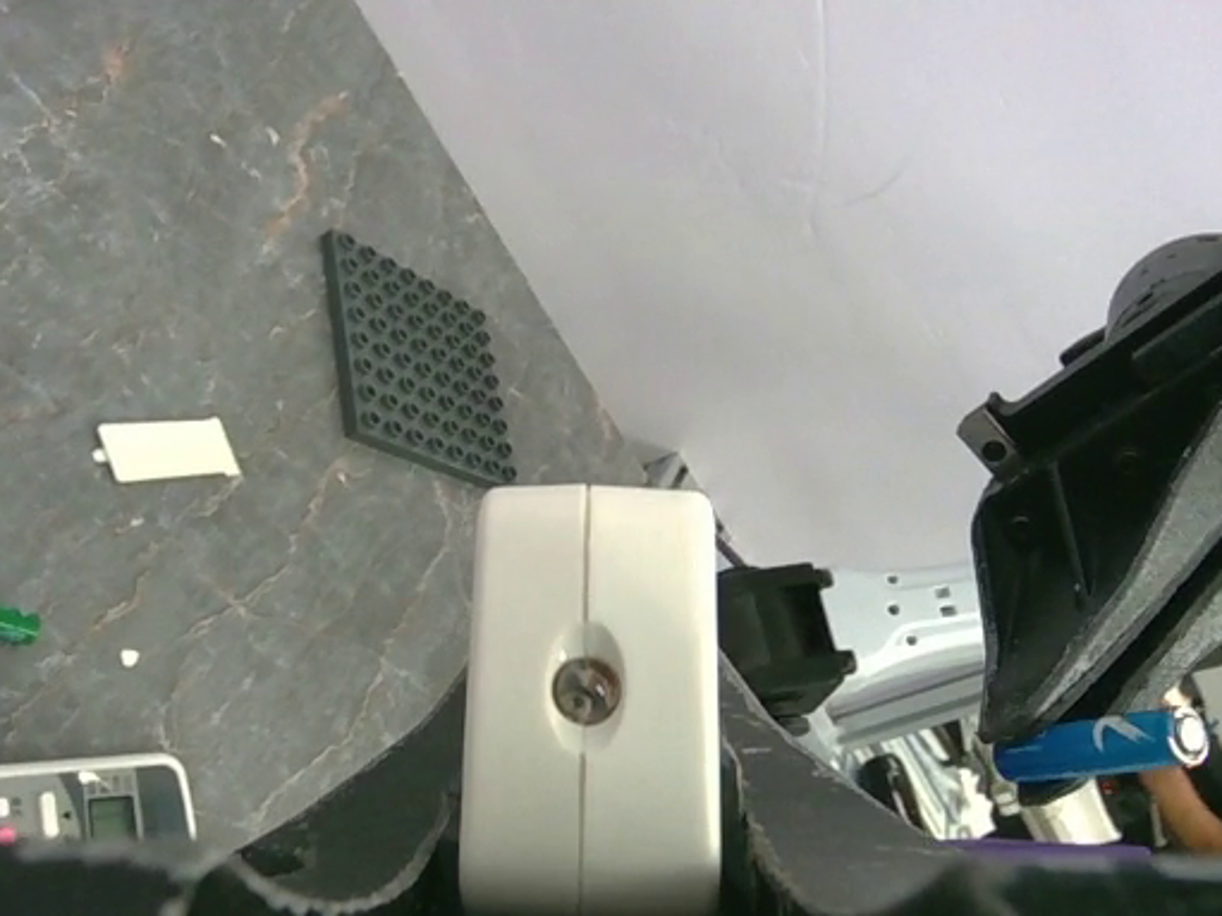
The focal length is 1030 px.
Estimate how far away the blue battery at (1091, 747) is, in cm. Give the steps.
Physical size ≈ 3.9 cm
Endpoints: (993, 759), (1206, 733)
Apparent size = √((1206 - 993)² + (759 - 733)²) = 215 px
Depth = focal length × physical size / apparent size = 1030 × 3.9 / 215 = 18.7 cm
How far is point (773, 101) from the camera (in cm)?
72.0
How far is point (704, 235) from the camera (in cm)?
77.5
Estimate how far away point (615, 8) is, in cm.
72.0
